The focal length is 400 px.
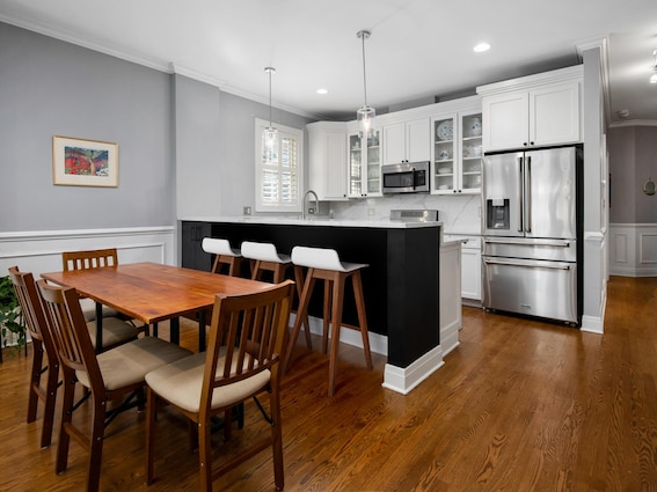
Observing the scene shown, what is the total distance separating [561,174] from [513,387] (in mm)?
2325

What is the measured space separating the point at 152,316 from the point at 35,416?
1.28 meters

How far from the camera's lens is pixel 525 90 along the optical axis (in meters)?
4.12

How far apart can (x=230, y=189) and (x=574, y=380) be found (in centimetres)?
404

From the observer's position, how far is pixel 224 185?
4.92m

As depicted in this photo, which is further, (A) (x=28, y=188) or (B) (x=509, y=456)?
(A) (x=28, y=188)

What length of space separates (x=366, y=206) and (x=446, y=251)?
3.17 m

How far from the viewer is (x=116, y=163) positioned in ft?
12.7

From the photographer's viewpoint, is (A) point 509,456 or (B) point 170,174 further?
(B) point 170,174

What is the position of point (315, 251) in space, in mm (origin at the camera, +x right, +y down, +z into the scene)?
(-82, 37, 2540)

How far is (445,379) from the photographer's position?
2.70 m

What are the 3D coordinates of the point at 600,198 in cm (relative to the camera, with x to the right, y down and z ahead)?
(260, -45, 382)

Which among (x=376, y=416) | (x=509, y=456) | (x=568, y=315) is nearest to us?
(x=509, y=456)

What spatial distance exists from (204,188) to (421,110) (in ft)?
9.57

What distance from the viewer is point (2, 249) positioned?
321 cm

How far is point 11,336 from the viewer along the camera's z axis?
3231 mm

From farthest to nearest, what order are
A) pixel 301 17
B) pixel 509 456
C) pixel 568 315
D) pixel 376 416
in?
pixel 568 315 > pixel 301 17 > pixel 376 416 > pixel 509 456

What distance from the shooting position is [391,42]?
12.0ft

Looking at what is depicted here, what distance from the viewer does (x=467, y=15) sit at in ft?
10.5

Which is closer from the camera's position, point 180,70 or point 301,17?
point 301,17

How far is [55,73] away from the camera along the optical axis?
135 inches

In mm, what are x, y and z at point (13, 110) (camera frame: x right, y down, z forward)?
(-2560, -1101, 3205)

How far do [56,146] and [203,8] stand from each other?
5.74 ft
